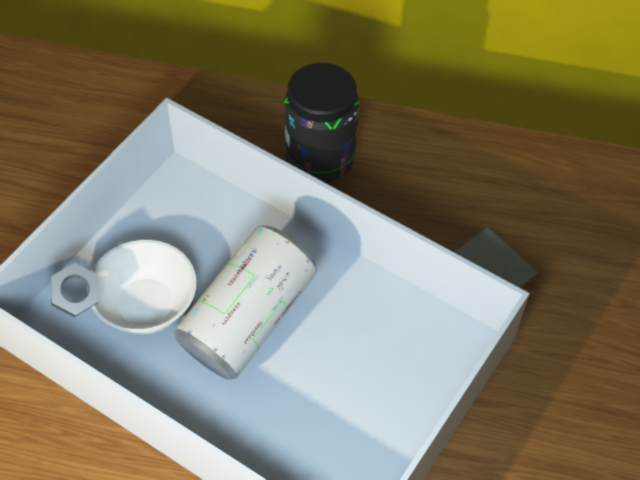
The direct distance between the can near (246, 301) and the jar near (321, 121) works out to 18.9 cm.
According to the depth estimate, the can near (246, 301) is 92.6 cm from the camera.
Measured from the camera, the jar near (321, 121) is 101.2 cm away.
